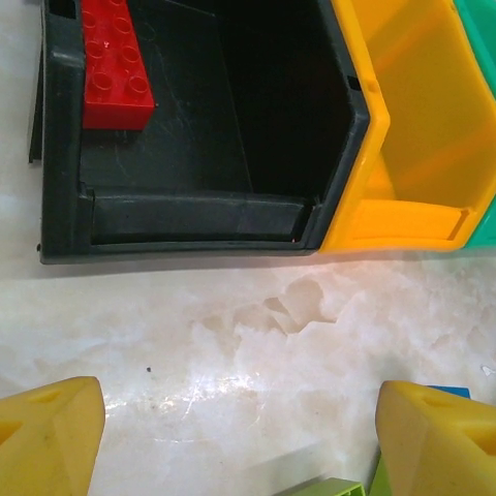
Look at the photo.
Which side edge of the image, left or right, would the red lego located at (x=118, y=102) reach if pushed sideways along the longest route out?
Answer:
right
Suppose someone pokes the red lego located at (x=118, y=102) so it slides left in the picture; does it go toward the centre or away from the centre of the frame?
Answer:
away from the centre
